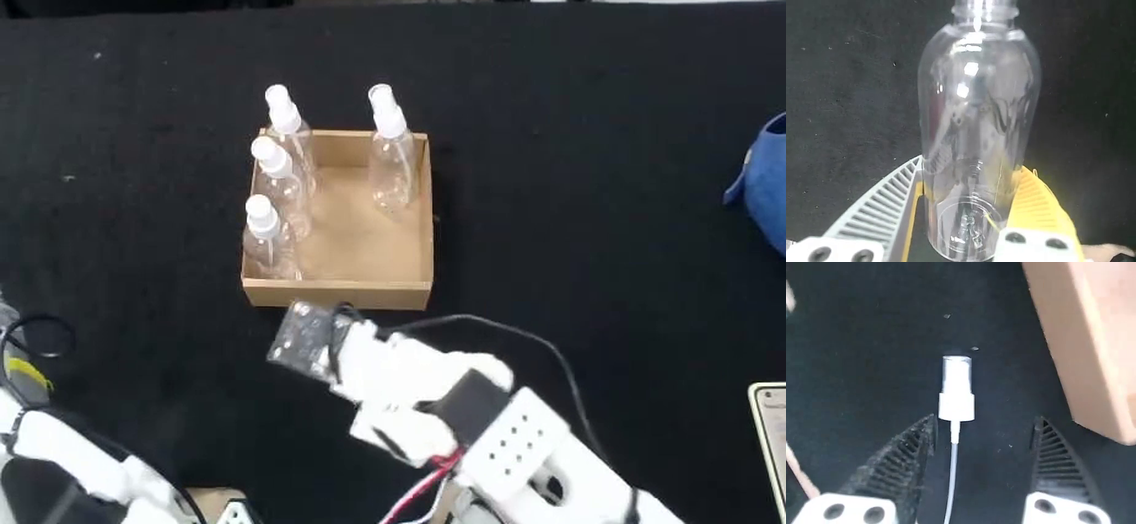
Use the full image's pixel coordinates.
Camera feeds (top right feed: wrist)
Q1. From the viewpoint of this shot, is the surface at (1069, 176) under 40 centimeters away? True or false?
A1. True

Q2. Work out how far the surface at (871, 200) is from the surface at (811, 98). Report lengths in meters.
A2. Around 0.133 meters.

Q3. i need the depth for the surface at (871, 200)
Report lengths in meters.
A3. It's 0.097 meters away.

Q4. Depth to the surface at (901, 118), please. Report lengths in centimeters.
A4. About 18.7 centimeters.

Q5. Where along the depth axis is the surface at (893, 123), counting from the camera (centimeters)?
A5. The depth is 18.9 centimeters.

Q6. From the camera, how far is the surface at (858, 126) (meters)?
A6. I'd say 0.194 meters.

